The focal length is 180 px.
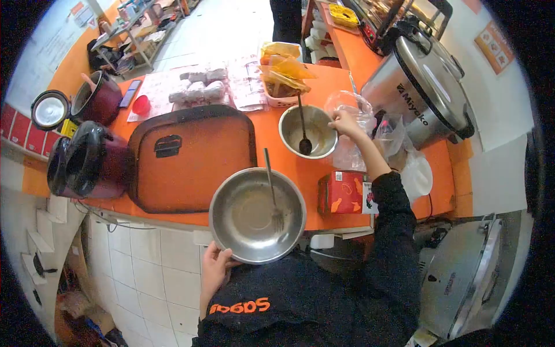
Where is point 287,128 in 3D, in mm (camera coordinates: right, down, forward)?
(58, -132, 515)

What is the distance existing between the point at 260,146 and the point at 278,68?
0.262m

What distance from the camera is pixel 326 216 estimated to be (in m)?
0.505

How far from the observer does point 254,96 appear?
1.971 ft

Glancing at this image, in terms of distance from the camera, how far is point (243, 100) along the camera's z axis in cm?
59.5

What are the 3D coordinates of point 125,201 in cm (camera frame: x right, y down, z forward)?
(-49.1, 9.8, 46.4)

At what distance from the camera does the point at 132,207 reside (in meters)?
0.475

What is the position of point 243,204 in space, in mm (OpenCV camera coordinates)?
(-56, 76, 411)

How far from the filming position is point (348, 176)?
443 mm

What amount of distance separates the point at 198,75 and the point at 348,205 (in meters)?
0.633

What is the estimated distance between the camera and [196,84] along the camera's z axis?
1.701 feet

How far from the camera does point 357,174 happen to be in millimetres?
447

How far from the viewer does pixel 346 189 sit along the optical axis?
1.426 ft

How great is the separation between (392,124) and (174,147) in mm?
636

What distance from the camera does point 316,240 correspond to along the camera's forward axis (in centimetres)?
51.4
